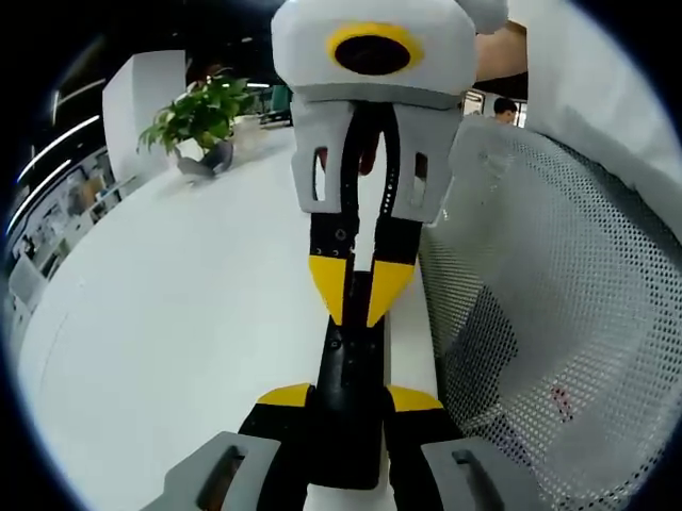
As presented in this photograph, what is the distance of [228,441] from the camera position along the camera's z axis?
49 mm

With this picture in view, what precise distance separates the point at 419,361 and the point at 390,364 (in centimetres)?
2.0

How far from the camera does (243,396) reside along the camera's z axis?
0.390 ft

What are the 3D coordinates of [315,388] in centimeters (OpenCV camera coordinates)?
(-2.2, 6.7, 11.9)

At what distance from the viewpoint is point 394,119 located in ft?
0.287

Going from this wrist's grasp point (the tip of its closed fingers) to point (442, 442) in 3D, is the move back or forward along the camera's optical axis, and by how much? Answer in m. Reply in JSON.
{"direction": "back", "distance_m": 0.071}

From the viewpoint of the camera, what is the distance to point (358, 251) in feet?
0.739

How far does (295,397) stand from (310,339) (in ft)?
0.221

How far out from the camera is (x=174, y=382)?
0.381 ft

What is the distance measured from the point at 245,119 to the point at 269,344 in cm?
62.3

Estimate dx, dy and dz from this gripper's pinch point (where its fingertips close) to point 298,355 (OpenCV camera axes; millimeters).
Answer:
(-34, 5, 20)

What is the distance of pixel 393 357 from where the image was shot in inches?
5.58

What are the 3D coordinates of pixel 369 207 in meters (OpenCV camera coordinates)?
(0.023, -0.092, 0.299)

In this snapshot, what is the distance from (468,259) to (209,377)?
0.755 ft

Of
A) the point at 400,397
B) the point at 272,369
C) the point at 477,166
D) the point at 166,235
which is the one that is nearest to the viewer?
the point at 400,397

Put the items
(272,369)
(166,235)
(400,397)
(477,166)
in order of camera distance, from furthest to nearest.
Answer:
(166,235) → (477,166) → (272,369) → (400,397)

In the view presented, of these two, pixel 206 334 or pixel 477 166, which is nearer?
pixel 206 334

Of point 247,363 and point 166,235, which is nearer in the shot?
point 247,363

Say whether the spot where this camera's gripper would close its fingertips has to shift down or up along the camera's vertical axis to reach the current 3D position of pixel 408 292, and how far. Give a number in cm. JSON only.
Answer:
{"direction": "up", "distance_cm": 3.5}

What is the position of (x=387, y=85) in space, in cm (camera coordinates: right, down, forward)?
(1.4, -7.6, 6.6)

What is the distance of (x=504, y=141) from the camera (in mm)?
154

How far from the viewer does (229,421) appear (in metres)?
0.105

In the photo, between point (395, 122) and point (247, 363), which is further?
point (247, 363)

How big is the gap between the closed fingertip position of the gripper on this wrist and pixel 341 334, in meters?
0.018

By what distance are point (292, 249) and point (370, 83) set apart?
18.6 cm

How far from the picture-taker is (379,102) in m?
0.087

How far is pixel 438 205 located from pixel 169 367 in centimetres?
21.9
